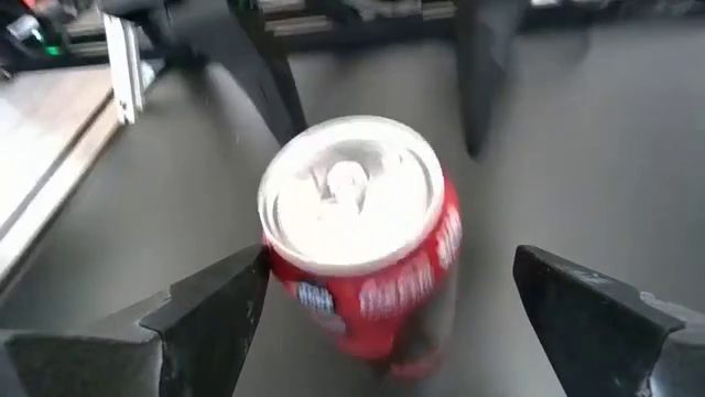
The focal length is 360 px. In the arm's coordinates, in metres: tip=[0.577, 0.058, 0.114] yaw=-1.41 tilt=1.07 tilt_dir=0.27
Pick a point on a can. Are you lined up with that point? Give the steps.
Can: at (358, 196)
Going straight down, the gripper lands at: (391, 262)
Gap right in the image ≈ -0.006 m
Gap up in the image ≈ 0.008 m
Image right, in the arm's axes = (cos(yaw), sin(yaw)) = (cos(-1.41), sin(-1.41)) = (0.160, -0.987)
Image up, in the arm's axes = (-sin(yaw), cos(yaw)) = (0.987, 0.160)
Move = gap right * image right + gap up * image up = -0.006 * (0.160, -0.987) + 0.008 * (0.987, 0.160) = (0.007, 0.007) m
Target = tip + move = (0.577, 0.058) + (0.007, 0.007) = (0.584, 0.065) m
Length of the move = sqrt(0.007^2 + 0.007^2) = 0.010 m
Lined up (within 0.02 m)? 0.010 < 0.02, so yes
